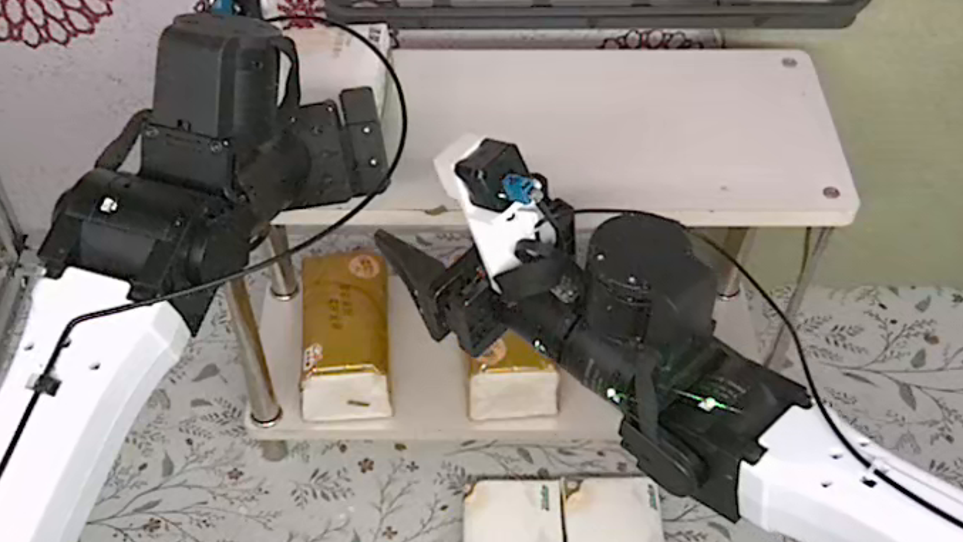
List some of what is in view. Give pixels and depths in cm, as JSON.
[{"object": "green fabric cushion", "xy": [956, 105], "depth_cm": 100.1}]
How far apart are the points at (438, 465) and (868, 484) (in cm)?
55.9
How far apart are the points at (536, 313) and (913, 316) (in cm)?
69.6
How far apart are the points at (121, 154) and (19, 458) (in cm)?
18.0
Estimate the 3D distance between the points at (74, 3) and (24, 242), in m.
0.34
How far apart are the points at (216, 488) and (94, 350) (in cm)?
56.9
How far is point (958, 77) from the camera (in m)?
0.99
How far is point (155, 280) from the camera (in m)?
0.49
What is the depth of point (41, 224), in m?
1.27
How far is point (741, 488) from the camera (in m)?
0.57
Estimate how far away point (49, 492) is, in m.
0.46
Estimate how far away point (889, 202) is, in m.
1.07
